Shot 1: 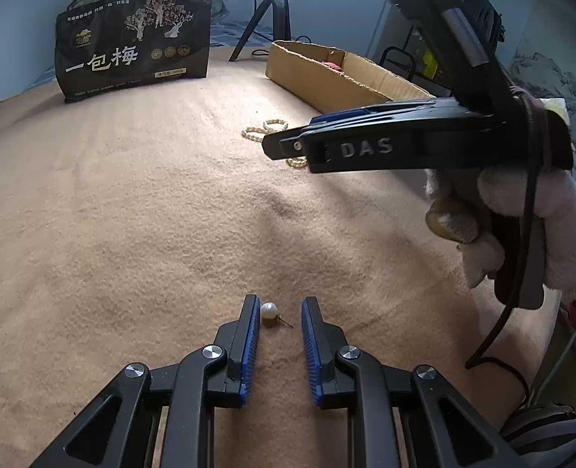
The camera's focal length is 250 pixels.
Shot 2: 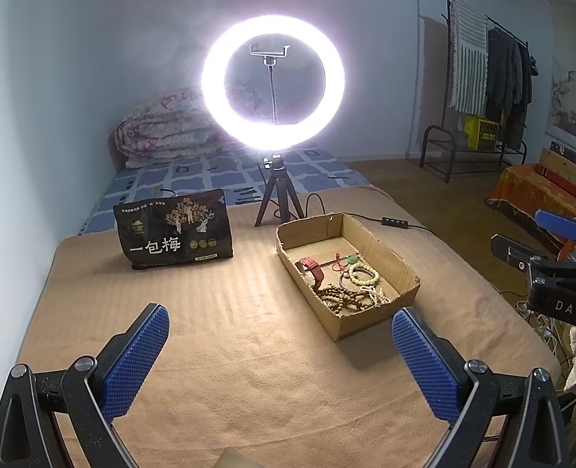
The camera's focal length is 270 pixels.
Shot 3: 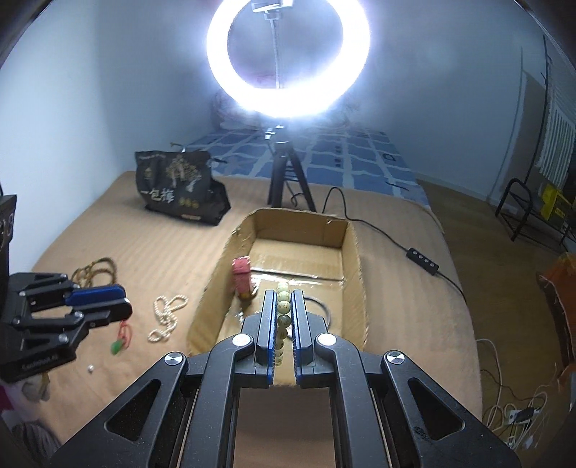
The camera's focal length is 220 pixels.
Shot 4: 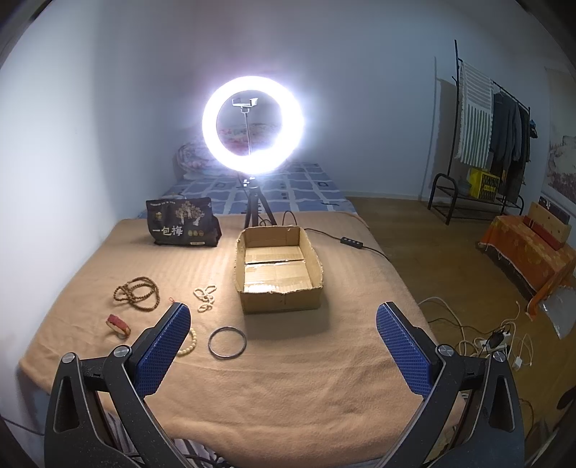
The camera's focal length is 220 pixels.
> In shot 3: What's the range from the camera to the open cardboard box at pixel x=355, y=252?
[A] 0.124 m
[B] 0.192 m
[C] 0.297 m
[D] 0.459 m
[C] 0.297 m
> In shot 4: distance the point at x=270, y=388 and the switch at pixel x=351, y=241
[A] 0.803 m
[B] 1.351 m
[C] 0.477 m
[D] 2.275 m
[C] 0.477 m
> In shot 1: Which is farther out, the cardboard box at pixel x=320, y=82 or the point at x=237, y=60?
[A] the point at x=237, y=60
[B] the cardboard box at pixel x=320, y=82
[A] the point at x=237, y=60
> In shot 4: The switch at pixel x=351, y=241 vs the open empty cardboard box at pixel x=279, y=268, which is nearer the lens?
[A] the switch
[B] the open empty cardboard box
[B] the open empty cardboard box
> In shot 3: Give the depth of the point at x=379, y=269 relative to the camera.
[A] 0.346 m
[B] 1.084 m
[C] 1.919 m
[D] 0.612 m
[A] 0.346 m
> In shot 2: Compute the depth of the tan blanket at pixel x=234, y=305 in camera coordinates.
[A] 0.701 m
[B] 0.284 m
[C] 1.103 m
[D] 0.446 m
[D] 0.446 m
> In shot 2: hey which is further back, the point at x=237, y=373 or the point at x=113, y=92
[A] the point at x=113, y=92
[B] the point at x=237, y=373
[A] the point at x=113, y=92
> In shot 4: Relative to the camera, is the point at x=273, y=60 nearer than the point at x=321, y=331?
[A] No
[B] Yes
[A] No
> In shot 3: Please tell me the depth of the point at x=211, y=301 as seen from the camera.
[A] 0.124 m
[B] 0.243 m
[B] 0.243 m
